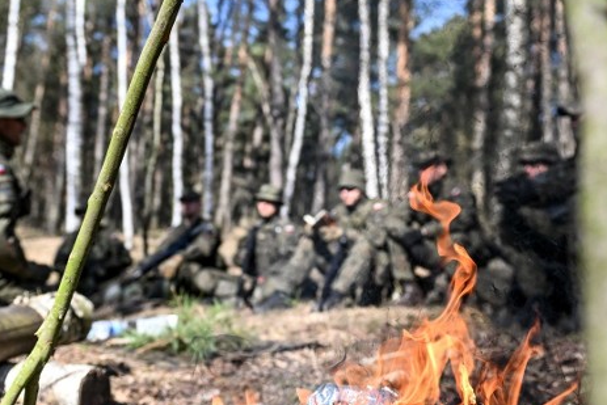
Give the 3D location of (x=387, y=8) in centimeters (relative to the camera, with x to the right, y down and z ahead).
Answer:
(176, -410, 1321)

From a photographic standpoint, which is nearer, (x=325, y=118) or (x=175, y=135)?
(x=175, y=135)

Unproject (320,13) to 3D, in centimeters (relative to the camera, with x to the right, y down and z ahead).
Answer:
(57, -643, 2121)

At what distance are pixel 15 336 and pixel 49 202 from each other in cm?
2176

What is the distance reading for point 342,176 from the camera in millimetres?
11002

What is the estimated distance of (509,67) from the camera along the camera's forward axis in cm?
873

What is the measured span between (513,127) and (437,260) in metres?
2.26

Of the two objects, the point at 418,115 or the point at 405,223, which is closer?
the point at 405,223

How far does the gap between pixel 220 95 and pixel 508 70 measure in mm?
16031

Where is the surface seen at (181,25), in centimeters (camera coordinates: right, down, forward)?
(-396, -574, 2001)

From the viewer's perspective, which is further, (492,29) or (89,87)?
(89,87)

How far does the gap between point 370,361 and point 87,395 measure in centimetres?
176

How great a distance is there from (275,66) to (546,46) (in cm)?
740

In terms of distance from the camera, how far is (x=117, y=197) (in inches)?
807

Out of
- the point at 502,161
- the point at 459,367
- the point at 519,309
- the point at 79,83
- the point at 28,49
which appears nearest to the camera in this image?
the point at 459,367

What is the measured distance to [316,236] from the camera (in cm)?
915

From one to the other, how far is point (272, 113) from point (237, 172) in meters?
7.67

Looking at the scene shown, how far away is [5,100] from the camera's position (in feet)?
16.3

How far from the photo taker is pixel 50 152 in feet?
83.5

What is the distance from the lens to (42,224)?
25340 mm

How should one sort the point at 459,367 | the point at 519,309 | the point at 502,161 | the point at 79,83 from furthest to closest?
the point at 79,83 > the point at 502,161 > the point at 519,309 > the point at 459,367

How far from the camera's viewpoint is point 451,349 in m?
2.67

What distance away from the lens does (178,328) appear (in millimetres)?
5505
